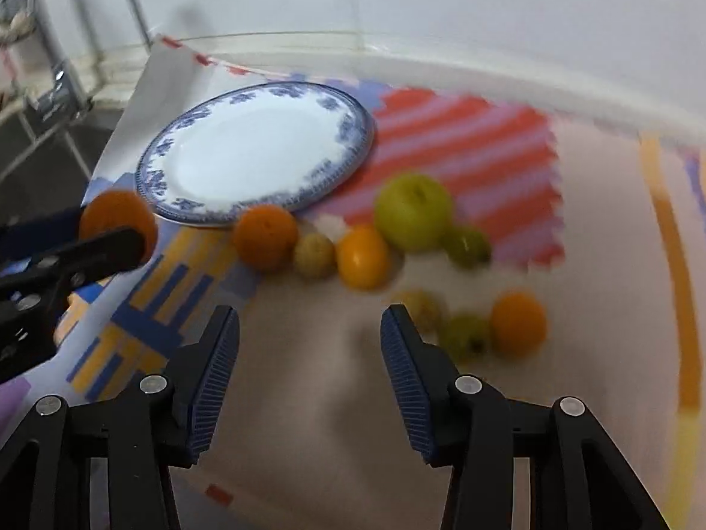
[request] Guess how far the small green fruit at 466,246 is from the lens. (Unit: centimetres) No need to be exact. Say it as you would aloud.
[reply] twenty centimetres
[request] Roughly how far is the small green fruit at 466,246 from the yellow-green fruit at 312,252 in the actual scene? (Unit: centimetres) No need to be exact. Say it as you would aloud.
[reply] nine centimetres
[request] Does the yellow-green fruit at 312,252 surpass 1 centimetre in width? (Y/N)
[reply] Y
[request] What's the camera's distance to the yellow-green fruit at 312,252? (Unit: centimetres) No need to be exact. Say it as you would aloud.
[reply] twenty-one centimetres
